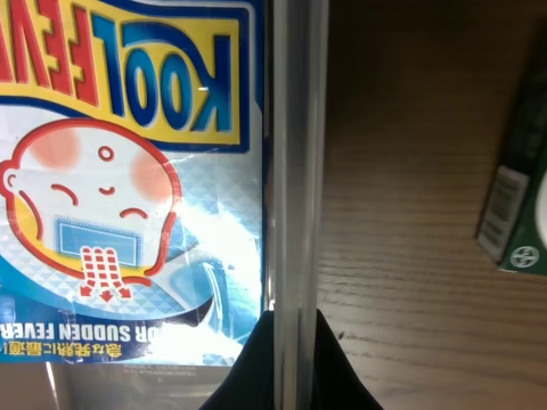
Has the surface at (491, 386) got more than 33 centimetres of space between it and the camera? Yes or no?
no
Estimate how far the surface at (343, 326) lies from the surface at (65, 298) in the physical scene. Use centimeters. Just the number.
11.0
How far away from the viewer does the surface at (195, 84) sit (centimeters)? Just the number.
10.6
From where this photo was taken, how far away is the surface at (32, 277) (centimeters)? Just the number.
12.8
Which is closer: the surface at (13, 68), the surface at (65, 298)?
surface at (13, 68)
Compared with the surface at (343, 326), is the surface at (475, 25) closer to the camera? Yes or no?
yes
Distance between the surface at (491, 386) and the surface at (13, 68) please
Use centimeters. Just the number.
21.9
